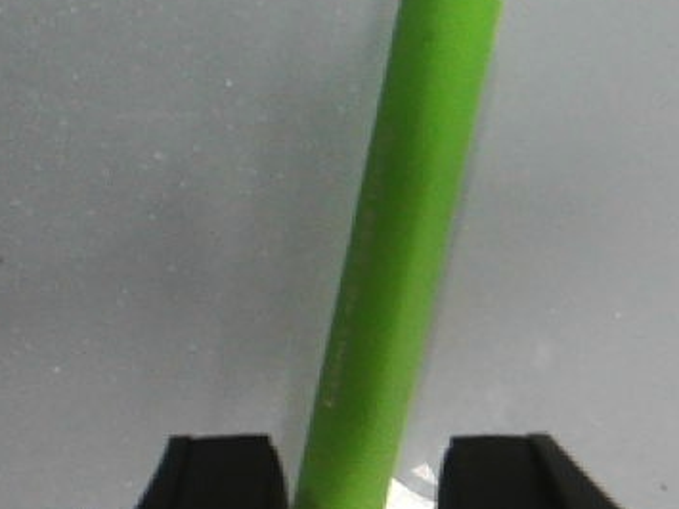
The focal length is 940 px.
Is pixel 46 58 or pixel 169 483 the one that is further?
pixel 46 58

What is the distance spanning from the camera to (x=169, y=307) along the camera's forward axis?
156 mm

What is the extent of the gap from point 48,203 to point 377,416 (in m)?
0.063

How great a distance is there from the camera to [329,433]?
0.152m

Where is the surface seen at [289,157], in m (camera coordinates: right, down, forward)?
(-0.008, -0.016, 0.157)

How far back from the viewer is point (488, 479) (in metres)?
0.102

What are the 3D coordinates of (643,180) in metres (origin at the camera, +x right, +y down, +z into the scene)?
(0.053, -0.013, 0.163)

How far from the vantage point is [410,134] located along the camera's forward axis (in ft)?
0.480

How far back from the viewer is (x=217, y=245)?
156 mm

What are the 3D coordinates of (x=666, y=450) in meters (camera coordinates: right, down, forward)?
(0.058, 0.035, 0.168)

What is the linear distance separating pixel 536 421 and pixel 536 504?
0.069 m

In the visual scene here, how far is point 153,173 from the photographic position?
15.4cm

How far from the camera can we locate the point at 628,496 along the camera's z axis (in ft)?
0.550

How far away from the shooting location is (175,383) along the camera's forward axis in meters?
0.158

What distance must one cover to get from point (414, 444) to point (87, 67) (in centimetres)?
8.3

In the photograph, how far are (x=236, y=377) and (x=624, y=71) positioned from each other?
0.084 m

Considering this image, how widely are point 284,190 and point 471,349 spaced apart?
4.2cm

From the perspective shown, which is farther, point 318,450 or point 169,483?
point 318,450

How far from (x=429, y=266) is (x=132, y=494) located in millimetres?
63

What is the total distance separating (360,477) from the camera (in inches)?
5.95

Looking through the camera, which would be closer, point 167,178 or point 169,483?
point 169,483
